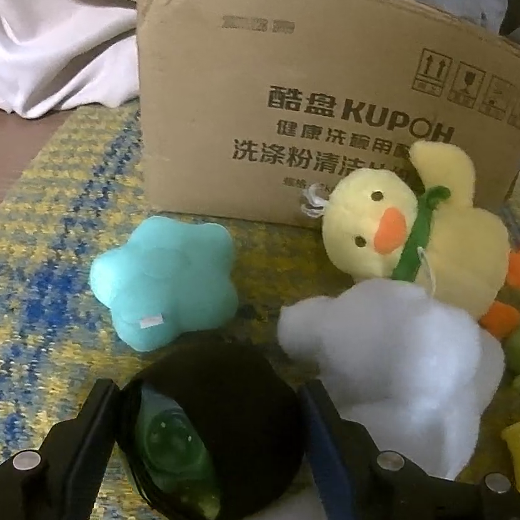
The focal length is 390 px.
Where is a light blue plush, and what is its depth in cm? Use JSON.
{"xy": [172, 267], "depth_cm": 18.7}
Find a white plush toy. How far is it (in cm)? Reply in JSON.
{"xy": [405, 363], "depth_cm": 10.3}
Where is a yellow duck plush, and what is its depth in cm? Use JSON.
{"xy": [436, 241], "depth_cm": 16.3}
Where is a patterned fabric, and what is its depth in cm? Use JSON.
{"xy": [9, 357], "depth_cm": 17.9}
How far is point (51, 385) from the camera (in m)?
0.171
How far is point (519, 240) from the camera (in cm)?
25.4
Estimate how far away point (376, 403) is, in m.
0.110
